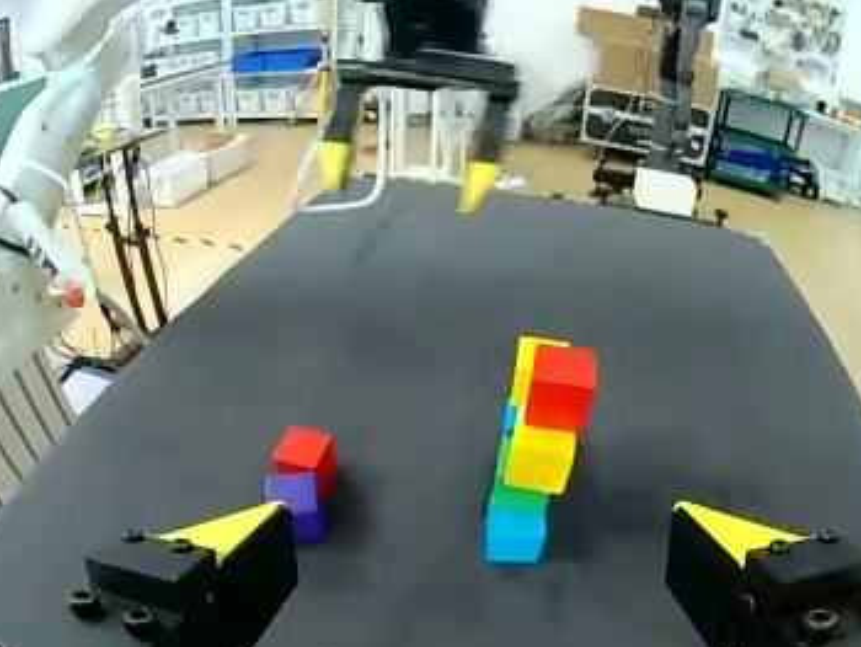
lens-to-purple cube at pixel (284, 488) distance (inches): 11
